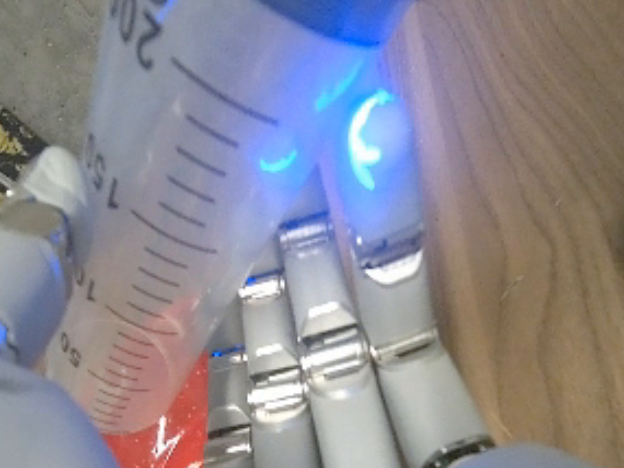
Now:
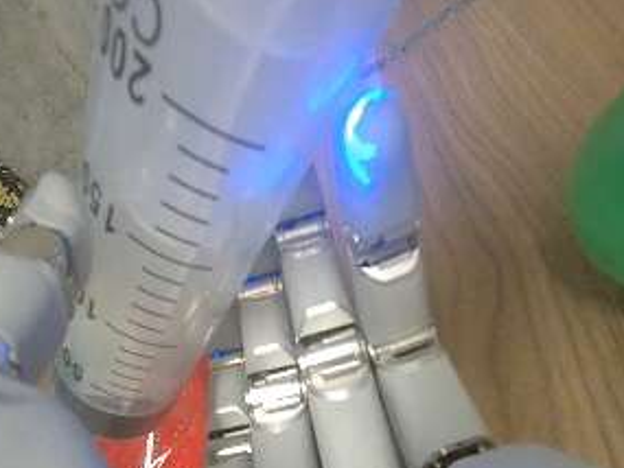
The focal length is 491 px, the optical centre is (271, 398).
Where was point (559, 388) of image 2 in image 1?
[622, 396]
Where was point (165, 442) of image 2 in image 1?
[179, 424]
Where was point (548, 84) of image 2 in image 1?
[619, 25]
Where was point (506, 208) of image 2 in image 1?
[564, 177]
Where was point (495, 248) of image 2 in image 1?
[550, 224]
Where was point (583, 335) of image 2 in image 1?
out of view
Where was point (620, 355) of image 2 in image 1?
out of view
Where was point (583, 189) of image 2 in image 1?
out of view
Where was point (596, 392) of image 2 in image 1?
out of view
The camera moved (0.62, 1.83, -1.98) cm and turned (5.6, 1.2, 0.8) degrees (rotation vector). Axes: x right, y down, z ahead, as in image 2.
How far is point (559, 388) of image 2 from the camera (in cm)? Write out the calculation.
In image 1: (622, 396)
Lens distortion: small
Without the rotation = (622, 396) rotated by (-5.6, -1.2, -0.8) degrees = (608, 439)
Shift in y = 439 - 388 = 51 px
Pixels from centre = 439 - 398 = 41 px
Depth = (focal length * move down - pixels from centre * move ahead) / shift = (491 * 1.83 - 41 * (-1.98)) / 51 = (898.53 - (-81.18)) / 51 = 979.71 / 51 = 19.2 cm
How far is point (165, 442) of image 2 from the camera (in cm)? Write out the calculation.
In image 1: (179, 424)
Lens distortion: small
Without the rotation = (179, 424) rotated by (-5.6, -1.2, -0.8) degrees = (168, 474)
Shift in y = 474 - 442 = 32 px
Pixels from centre = 474 - 398 = 76 px
Depth = (focal length * move down - pixels from centre * move ahead) / shift = (491 * 1.83 - 76 * (-1.98)) / 32 = (898.53 - (-150.48)) / 32 = 1049.01 / 32 = 32.8 cm
